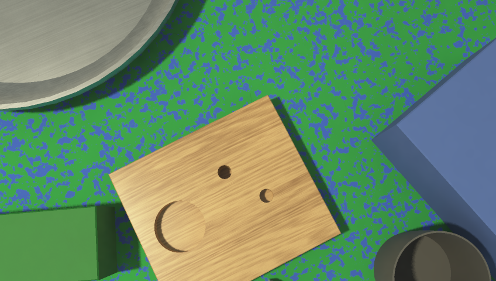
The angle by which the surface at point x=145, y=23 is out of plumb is 62 degrees.
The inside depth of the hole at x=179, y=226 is 0.008 meters.
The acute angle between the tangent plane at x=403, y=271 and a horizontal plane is 0 degrees.
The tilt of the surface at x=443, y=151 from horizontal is 0 degrees.
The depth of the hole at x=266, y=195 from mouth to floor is 0.009 meters.
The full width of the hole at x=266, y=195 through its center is 0.010 meters.
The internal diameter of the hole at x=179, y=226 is 0.035 meters.
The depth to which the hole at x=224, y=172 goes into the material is 0.018 meters.
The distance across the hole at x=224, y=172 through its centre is 0.010 meters.
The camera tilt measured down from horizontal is 81 degrees.
